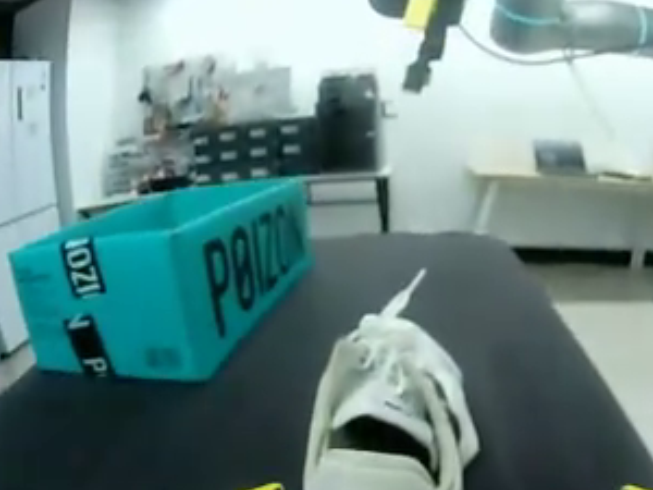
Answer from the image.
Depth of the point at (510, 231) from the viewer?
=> 3.160 meters
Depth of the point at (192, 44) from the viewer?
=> 3.325 meters
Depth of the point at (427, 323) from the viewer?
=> 0.539 meters
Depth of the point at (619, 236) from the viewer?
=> 2.954 meters
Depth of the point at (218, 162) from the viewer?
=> 3.040 meters
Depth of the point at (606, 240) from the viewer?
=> 2.992 meters
